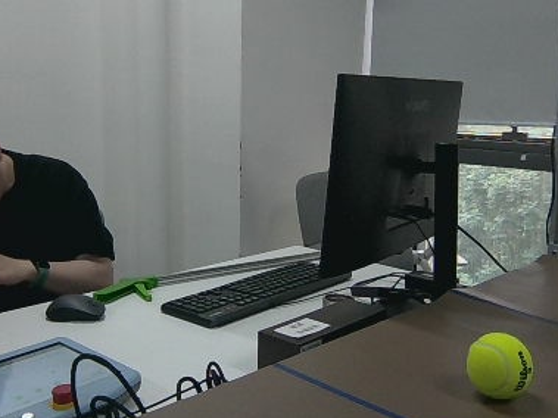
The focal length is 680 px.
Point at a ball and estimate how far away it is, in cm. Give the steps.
Position in the image: (499, 364)
Edges: (467, 365), (533, 365)
Span in pixels = 533 - 467 = 66 px
Real span ≈ 6.6 cm
Depth = focal length · real span / span in pixels = 680 · 6.6 / 66 = 68.0 cm
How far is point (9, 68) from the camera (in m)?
2.467
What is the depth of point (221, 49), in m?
2.490
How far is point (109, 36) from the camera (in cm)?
271.0
